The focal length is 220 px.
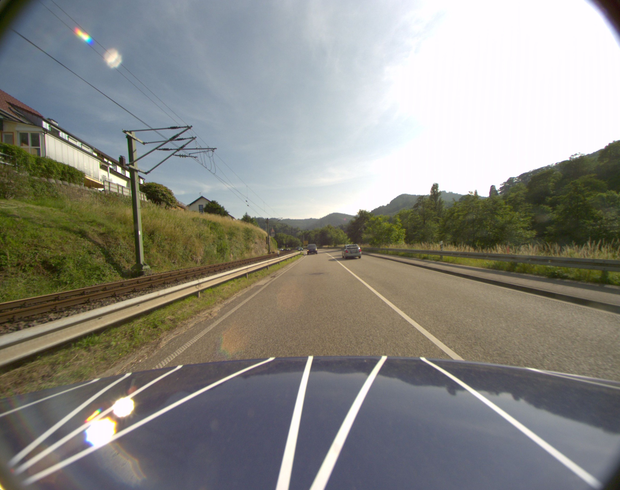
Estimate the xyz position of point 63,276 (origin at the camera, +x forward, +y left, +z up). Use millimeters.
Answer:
(8467, 9651, -1149)

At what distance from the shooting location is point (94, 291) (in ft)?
24.7

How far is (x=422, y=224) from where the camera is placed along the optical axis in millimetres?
53616

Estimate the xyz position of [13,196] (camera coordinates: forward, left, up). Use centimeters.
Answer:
(1138, 1559, 265)

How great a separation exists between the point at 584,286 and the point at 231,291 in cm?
1054

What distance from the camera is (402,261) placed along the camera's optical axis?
53.3ft

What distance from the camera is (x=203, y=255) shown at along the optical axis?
18616 millimetres

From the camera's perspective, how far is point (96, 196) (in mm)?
18764

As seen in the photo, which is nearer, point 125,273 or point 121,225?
point 125,273

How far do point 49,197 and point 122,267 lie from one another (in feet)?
34.1

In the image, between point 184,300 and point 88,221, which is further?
point 88,221

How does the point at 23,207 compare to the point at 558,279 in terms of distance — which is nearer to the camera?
the point at 558,279

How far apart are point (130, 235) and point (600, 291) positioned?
1944cm

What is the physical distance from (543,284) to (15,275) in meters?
17.4

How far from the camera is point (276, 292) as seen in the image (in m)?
8.18

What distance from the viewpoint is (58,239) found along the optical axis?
952 cm

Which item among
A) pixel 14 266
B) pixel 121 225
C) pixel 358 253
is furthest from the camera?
pixel 358 253

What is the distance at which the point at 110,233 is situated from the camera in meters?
11.6

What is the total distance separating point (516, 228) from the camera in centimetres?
2876

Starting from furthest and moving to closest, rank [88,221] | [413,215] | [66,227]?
[413,215]
[88,221]
[66,227]

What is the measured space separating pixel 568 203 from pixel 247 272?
254 ft

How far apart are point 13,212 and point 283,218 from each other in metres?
37.8

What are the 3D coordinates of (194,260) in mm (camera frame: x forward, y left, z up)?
(16946, 9068, -1032)
